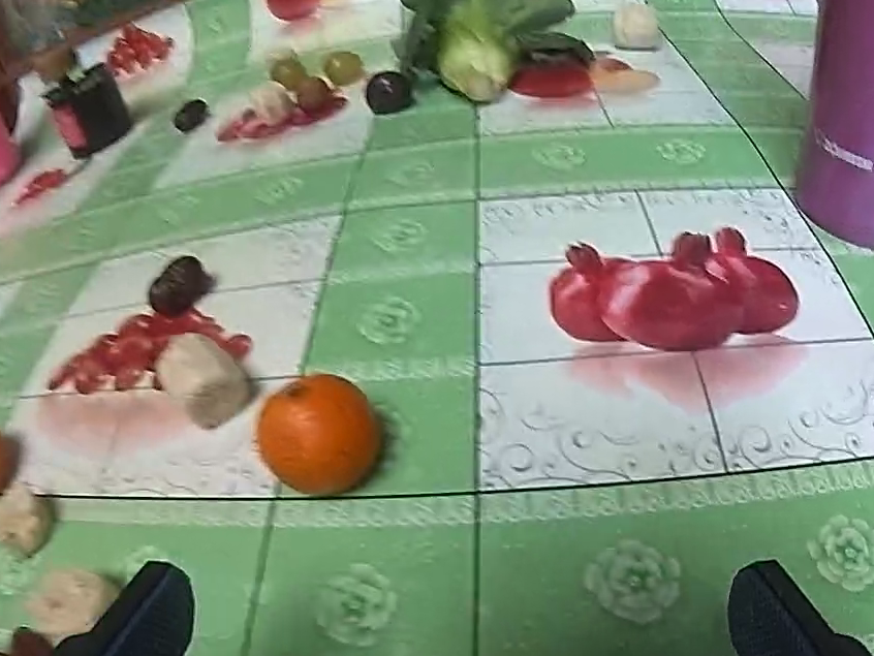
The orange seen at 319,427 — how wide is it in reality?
About 3.1 centimeters.
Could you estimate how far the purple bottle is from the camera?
About 16.1 centimeters.
